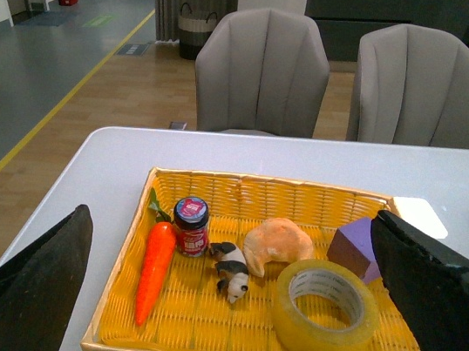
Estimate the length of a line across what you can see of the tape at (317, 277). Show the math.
Physical span ≈ 11.2 cm
Opposite edges: (275, 305), (376, 305)
Span in the image = 376 − 275 = 101 px
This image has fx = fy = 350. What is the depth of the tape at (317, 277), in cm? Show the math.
Depth = focal length × physical span / span in the image = 350 × 11.2 / 101 = 38.8 cm
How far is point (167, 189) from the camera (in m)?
0.566
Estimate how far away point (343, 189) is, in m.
0.544
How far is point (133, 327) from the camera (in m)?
0.399
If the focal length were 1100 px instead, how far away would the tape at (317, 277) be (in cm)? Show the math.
Depth = focal length × physical span / span in the image = 1100 × 11.2 / 101 = 122.0 cm
